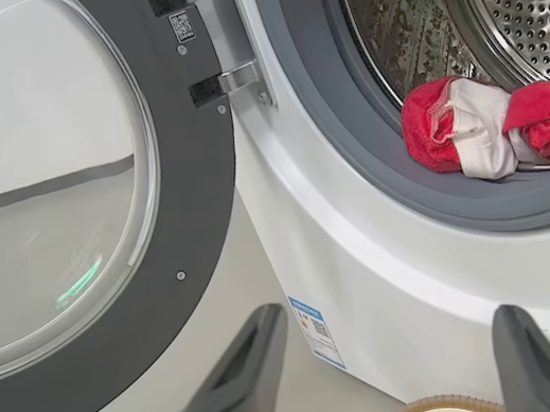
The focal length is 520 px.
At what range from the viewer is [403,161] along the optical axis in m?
0.45

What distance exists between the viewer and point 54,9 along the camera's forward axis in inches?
17.10

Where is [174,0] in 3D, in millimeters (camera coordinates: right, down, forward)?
(-77, -162, 461)

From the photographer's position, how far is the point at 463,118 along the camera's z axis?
41.7 cm

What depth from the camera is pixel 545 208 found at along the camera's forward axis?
0.32 metres

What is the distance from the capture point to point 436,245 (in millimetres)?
427

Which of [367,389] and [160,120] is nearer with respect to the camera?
[160,120]

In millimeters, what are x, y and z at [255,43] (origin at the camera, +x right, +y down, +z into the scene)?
(-14, -138, 483)

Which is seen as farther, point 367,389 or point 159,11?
point 367,389

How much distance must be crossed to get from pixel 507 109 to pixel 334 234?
0.20 m

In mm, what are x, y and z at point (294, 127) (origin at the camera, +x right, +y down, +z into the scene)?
(19, -72, 505)

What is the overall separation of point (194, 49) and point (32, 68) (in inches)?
4.80

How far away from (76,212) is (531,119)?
378 mm

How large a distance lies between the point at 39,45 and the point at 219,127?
0.15m

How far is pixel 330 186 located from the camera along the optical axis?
506 mm

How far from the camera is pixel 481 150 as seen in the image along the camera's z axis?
0.41 m

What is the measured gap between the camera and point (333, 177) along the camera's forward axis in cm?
49.5

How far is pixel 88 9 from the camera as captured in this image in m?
0.43

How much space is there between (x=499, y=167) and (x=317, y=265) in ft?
0.77

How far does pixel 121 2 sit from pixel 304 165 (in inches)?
7.77
